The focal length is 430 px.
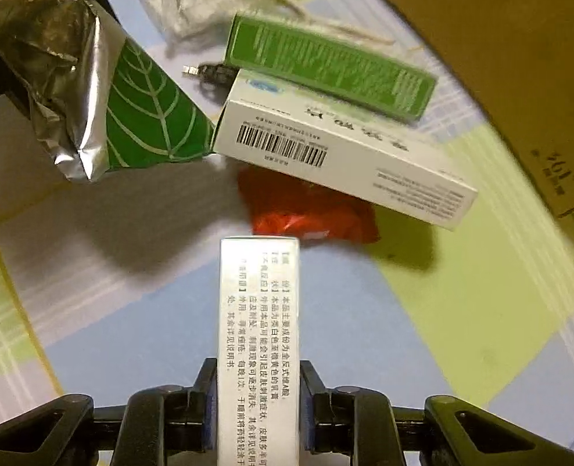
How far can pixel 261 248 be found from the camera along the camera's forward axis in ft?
0.397

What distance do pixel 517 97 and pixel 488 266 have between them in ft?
0.341

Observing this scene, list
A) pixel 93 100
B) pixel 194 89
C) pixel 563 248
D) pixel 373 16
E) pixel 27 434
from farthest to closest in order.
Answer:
pixel 373 16
pixel 563 248
pixel 194 89
pixel 93 100
pixel 27 434

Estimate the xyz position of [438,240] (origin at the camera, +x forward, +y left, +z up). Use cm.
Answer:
(22.1, -8.0, -0.3)

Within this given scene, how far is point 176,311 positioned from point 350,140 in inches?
3.95

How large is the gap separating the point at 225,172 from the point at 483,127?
0.171 metres

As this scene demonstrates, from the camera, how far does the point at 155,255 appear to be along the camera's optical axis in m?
0.185

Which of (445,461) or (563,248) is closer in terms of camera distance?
(445,461)

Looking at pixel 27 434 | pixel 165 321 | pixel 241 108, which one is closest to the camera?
pixel 27 434

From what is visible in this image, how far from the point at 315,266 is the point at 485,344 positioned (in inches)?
3.97

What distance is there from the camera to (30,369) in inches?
6.12

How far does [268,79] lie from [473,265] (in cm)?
14.3

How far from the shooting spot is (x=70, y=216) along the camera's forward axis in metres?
0.182

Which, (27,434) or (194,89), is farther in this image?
(194,89)

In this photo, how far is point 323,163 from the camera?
0.163 metres

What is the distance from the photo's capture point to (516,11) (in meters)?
0.192

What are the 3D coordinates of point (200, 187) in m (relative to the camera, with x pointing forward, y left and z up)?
(0.201, 0.040, 0.022)

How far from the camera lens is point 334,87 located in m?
0.193

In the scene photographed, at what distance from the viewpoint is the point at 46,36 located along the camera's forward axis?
0.117 m

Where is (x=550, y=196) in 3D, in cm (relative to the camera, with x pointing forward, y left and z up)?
(24.5, -17.1, 2.7)

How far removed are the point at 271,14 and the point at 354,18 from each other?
0.186 feet

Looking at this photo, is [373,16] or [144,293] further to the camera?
[373,16]

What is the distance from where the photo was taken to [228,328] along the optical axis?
114 mm
